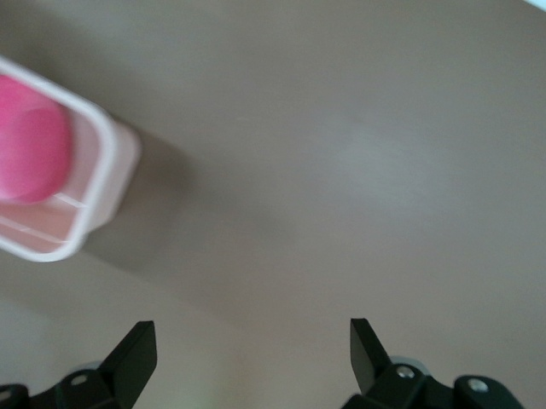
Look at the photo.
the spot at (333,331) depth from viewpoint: 60.8 cm
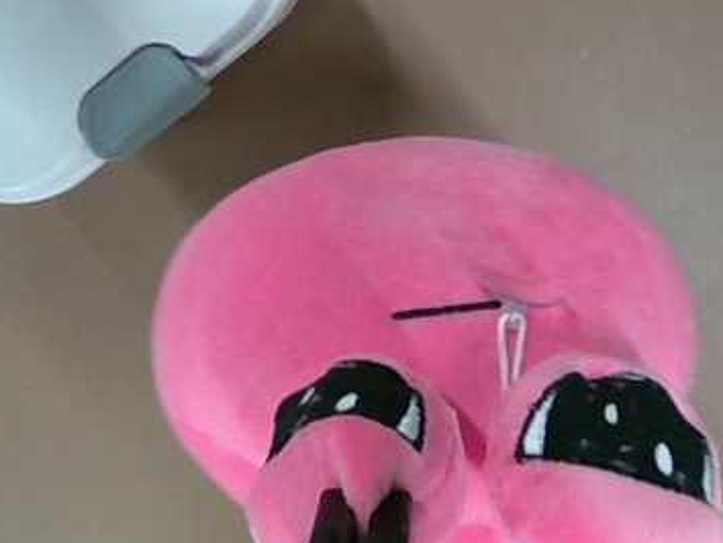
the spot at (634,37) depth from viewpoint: 48.3 cm
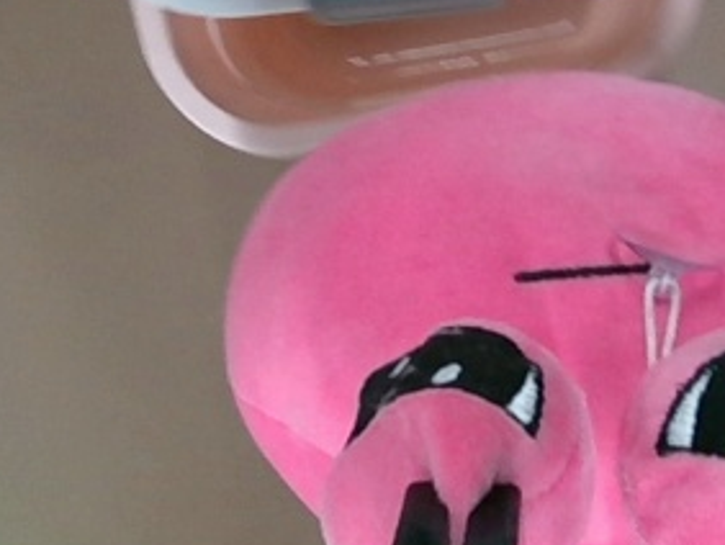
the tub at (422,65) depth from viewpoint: 45.1 cm
